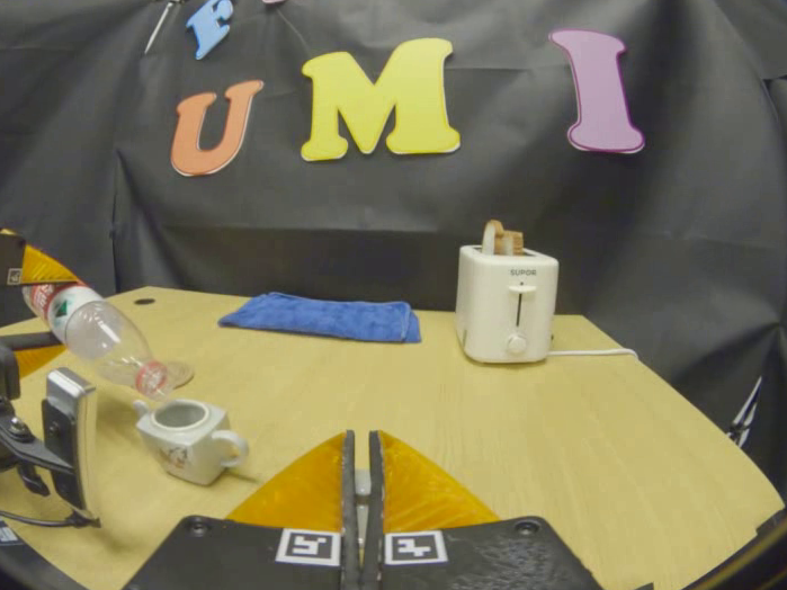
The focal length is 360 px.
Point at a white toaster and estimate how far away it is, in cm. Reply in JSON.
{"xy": [507, 279], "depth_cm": 42.7}
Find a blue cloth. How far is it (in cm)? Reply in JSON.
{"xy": [282, 313], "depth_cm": 63.4}
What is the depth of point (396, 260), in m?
0.71
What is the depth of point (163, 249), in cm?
92.5
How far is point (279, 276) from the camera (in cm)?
80.9
